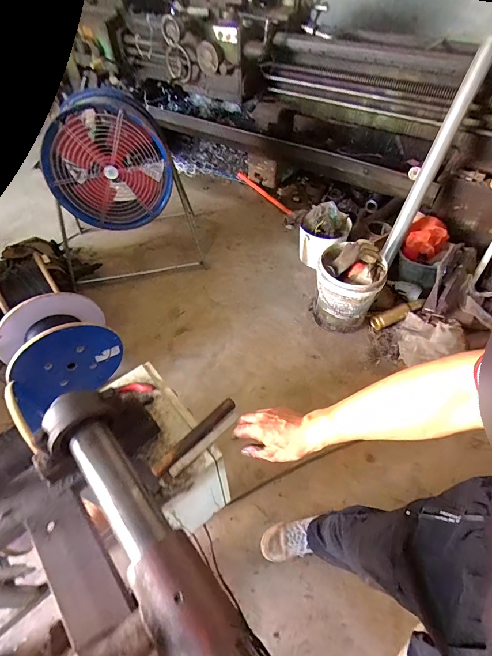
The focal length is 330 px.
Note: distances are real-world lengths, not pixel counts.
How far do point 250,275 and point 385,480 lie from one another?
1182mm

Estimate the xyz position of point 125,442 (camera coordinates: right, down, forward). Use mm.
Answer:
(-244, 231, 668)

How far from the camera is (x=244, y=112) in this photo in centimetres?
233.3

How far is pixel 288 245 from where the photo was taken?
2040 millimetres

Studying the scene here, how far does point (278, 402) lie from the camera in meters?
1.451

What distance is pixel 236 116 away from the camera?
2424 millimetres

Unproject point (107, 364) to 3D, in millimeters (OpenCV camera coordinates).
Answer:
(-585, 152, 1396)

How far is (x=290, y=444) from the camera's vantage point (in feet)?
1.653

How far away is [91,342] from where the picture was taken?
4.303ft

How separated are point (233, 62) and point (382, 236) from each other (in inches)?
48.15

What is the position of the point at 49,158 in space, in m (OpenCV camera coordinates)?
(-0.856, -0.736, 1.440)

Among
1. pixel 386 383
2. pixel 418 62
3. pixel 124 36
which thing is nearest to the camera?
pixel 386 383

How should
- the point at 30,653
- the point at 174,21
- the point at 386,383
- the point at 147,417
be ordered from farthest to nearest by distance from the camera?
the point at 174,21
the point at 30,653
the point at 147,417
the point at 386,383

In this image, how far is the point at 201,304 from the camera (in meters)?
1.825

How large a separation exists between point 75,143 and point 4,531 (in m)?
1.483

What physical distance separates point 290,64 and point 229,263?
41.32 inches

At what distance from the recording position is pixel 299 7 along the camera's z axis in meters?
1.679

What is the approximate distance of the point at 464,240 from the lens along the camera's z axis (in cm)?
175.3

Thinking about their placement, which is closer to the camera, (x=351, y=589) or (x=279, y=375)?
(x=351, y=589)

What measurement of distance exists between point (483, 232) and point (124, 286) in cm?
188.5

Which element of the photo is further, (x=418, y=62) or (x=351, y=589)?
(x=418, y=62)

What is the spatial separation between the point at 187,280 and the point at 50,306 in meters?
0.707

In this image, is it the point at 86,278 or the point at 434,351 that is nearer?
the point at 434,351
